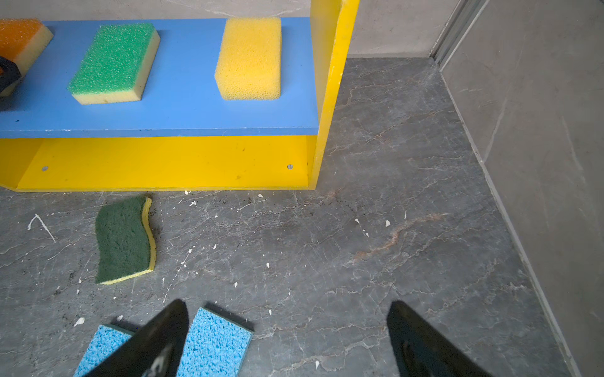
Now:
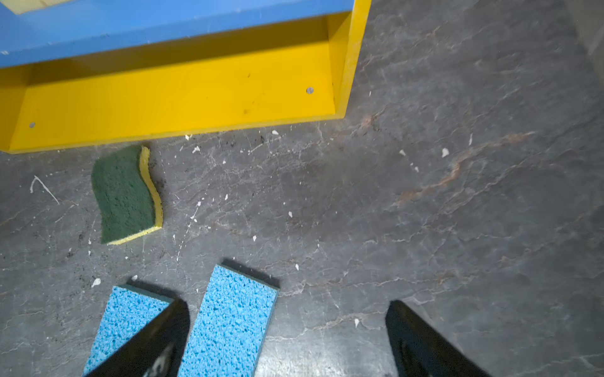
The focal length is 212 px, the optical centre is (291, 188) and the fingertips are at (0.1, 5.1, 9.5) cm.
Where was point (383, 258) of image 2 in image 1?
[340, 306]
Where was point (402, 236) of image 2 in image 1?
[355, 289]
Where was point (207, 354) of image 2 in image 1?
out of view
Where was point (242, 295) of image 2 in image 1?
[221, 337]
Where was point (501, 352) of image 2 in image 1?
out of view
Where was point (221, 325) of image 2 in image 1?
[198, 365]
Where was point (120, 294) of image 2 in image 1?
[105, 333]
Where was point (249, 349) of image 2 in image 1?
out of view
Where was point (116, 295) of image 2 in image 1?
[101, 334]
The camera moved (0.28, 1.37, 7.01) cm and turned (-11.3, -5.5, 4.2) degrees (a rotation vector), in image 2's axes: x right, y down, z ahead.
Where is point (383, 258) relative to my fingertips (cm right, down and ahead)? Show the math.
In image 1: (340, 306)
Lens distortion: small
With the camera's turn undone = (340, 306) rotated by (11.3, 5.5, -4.2) degrees = (364, 254)
Shift in x = 364 − 383 = -19 px
Pixels from centre = 364 − 291 = 73 px
Depth = (focal length × move right − pixels from centre × move ahead) ÷ shift = (212 × 0.28 − 73 × 7.01) ÷ (-19) = (59.36 − 511.73) ÷ (-19) = -452.37 ÷ (-19) = 23.8 cm
Right of the camera ≈ 10.4 cm
Down from the camera ≈ 7.3 cm
Offset = (right, down, depth) − fingertips = (10.4, 7.3, 23.8) − (0.1, 5.1, 9.5) = (10.3, 2.2, 14.3) cm
Between the fingers? no
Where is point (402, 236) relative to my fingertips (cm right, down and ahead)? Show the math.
In image 1: (355, 289)
Lens distortion: small
With the camera's turn undone = (355, 289) rotated by (11.3, 5.5, -4.2) degrees = (378, 239)
Shift in x = 378 − 402 = -24 px
Pixels from centre = 378 − 291 = 87 px
Depth = (focal length × move right − pixels from centre × move ahead) ÷ shift = (212 × 0.28 − 87 × 7.01) ÷ (-24) = (59.36 − 609.87) ÷ (-24) = -550.51 ÷ (-24) = 22.9 cm
Right of the camera ≈ 12.1 cm
Down from the camera ≈ 4.9 cm
Offset = (right, down, depth) − fingertips = (12.1, 4.9, 22.9) − (0.1, 5.1, 9.5) = (12.0, -0.2, 13.4) cm
Between the fingers? no
